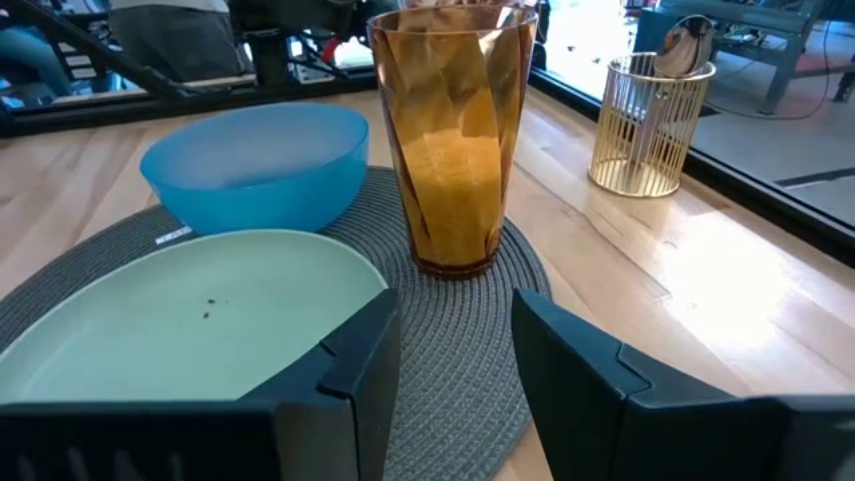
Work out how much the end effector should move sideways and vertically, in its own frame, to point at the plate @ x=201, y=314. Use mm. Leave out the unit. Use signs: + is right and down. (-155, 84)
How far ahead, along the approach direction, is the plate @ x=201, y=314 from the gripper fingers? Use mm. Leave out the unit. 145
